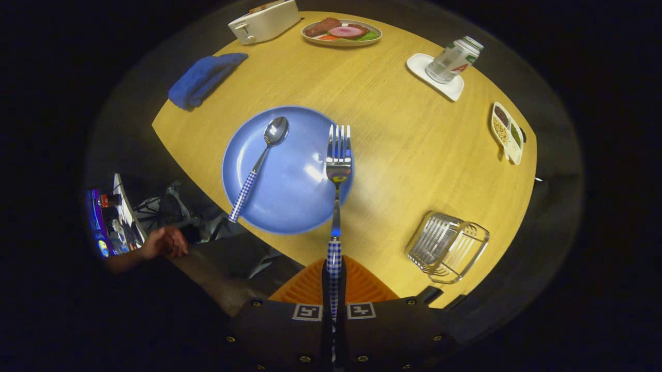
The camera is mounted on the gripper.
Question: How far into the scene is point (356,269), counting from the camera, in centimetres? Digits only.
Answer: 11.6

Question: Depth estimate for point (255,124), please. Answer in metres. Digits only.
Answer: 0.231

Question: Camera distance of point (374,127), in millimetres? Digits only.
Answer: 273

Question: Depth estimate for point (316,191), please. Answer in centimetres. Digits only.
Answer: 25.4

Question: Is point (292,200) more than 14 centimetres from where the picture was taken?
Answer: Yes.

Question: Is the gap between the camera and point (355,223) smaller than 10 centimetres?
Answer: No.

